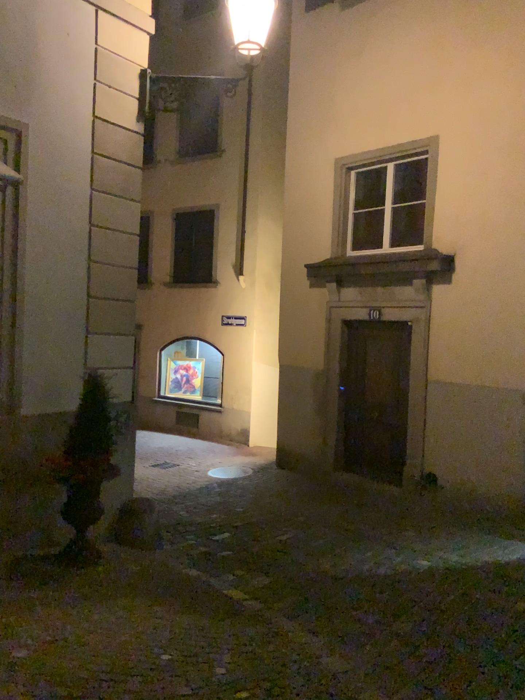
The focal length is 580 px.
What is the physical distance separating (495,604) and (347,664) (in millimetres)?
1450

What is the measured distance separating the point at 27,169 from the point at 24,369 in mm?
1699

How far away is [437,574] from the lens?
474cm

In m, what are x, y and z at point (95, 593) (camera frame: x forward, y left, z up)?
(3.90, 1.11, -1.68)

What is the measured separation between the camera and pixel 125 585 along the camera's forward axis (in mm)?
4121

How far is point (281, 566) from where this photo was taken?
4863 millimetres

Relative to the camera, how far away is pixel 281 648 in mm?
3438

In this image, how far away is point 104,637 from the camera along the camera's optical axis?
3.29m

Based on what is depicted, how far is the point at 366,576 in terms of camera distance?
468cm

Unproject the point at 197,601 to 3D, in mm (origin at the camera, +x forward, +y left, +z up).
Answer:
(3998, 443, -1779)

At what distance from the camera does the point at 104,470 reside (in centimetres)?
460

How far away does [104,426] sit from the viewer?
4.59 metres

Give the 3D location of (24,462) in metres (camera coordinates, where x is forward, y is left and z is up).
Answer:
(4.56, 1.85, -0.94)

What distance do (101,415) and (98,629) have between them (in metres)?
1.65

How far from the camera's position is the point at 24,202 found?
4.62 metres
